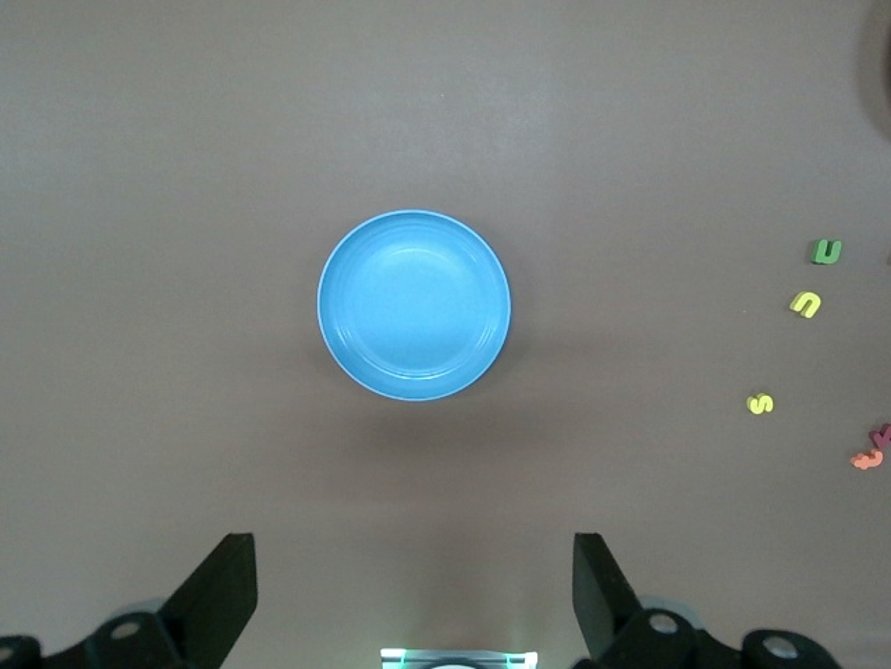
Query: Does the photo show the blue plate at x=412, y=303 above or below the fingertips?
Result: above
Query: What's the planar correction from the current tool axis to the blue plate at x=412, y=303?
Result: left 29mm and up 66mm
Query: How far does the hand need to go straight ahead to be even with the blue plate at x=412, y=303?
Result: 406mm
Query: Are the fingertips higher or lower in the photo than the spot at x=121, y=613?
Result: higher
